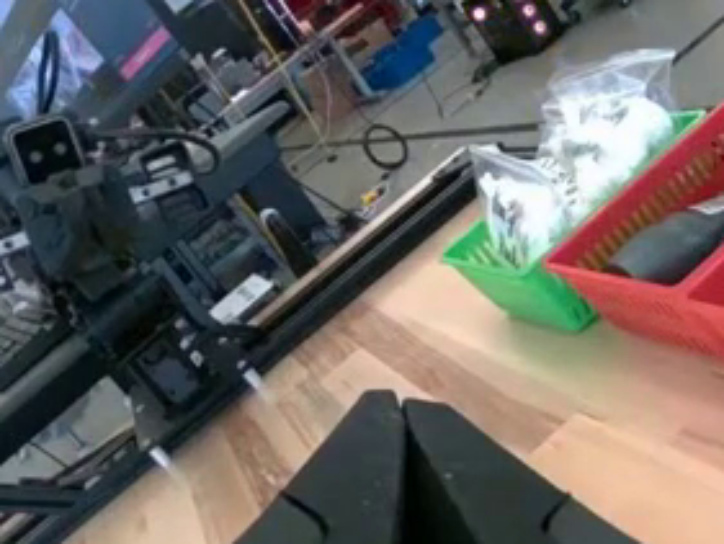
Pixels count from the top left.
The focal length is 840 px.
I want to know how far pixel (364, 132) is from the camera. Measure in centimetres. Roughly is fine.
Depth: 384 centimetres.
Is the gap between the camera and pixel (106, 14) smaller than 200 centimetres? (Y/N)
Y
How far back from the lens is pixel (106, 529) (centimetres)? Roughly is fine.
That's 66 centimetres.
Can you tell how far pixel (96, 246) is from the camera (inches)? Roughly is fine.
Somewhere near 23 inches.
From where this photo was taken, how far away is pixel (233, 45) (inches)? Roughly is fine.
Roughly 150 inches.
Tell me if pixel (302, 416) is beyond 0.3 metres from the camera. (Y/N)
Y
